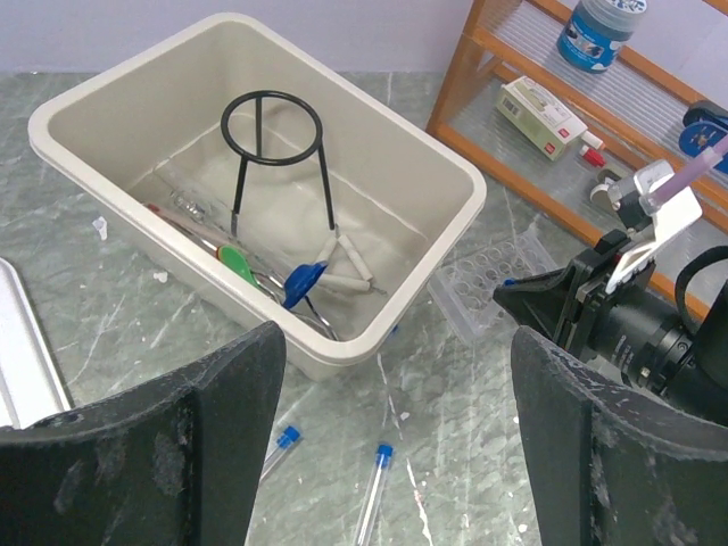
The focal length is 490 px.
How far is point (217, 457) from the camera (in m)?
0.099
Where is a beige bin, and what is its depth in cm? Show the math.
Pixel: (129, 130)
Edges: (117, 66), (418, 292)
Span in pixels = √((418 - 117)² + (292 - 66)²) = 376 px
Real span ≈ 29.3 cm
Depth = focal length · real span / span in pixels = 490 · 29.3 / 376 = 38.2 cm
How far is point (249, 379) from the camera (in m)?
0.117
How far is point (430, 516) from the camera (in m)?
0.415
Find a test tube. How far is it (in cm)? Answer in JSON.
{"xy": [383, 455], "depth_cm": 41.9}
